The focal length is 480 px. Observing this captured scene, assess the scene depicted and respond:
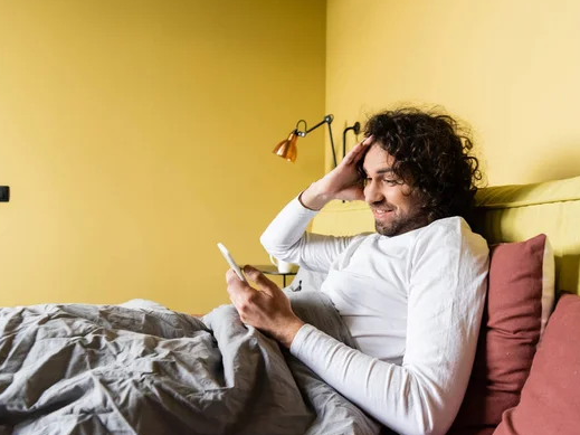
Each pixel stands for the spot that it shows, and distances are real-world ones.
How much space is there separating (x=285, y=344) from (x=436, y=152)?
21.7 inches

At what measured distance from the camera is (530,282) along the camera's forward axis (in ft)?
2.55

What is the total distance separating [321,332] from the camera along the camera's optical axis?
0.87 meters

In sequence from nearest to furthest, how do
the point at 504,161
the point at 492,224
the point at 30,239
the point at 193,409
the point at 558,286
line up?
the point at 193,409 → the point at 558,286 → the point at 492,224 → the point at 504,161 → the point at 30,239

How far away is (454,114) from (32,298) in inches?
90.0

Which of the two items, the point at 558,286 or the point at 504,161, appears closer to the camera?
the point at 558,286

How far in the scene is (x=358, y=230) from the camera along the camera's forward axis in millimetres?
1628

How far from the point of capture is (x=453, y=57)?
1466 millimetres

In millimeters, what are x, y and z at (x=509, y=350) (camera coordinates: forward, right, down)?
(771, 352, 214)

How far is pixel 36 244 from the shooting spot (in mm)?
2568

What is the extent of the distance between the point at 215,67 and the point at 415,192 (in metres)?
2.00

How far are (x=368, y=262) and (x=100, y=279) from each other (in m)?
1.99

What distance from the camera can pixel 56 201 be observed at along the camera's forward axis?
2583 millimetres

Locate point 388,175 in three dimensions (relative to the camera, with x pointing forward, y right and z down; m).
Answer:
(1.12, 0.23, -0.10)

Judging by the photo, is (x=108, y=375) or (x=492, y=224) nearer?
(x=108, y=375)

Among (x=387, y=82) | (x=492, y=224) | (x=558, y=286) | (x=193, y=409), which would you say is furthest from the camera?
(x=387, y=82)

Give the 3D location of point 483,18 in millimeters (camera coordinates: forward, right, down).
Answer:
(1303, 524, -539)

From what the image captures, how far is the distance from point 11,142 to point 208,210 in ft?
3.52

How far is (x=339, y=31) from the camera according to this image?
2685 mm

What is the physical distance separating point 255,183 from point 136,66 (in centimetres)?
92

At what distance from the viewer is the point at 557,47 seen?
103 centimetres

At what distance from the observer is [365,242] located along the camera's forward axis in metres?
1.18

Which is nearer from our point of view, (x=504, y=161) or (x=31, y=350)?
(x=31, y=350)
